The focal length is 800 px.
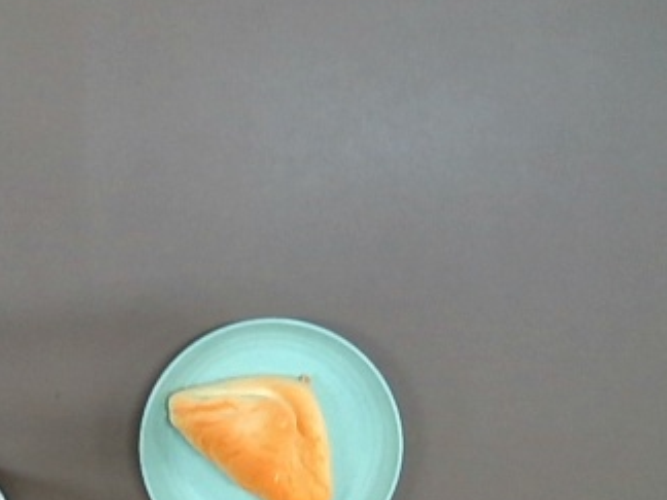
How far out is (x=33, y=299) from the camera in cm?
58.8

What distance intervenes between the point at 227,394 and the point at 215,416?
2.1 cm

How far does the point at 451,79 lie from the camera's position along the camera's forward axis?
62.2 centimetres

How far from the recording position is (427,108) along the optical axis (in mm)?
621

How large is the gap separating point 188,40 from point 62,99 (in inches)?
4.11

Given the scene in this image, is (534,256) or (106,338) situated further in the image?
(534,256)

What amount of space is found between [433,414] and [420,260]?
0.12 metres

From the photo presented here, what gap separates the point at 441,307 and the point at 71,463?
31.6 cm

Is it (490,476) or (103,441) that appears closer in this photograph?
(103,441)

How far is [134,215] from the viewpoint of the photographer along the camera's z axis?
59.6cm

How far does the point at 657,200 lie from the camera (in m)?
0.65

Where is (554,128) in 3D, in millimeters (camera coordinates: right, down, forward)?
(166, -92, 634)

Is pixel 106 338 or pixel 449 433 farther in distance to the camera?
pixel 449 433

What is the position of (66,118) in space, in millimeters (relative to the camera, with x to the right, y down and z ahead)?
(-201, -100, 585)

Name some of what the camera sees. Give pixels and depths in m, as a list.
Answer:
- plate [371, 494]: 0.623 m

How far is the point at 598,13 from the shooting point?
63.4cm

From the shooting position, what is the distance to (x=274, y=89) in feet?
1.99

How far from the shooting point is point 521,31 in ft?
2.06
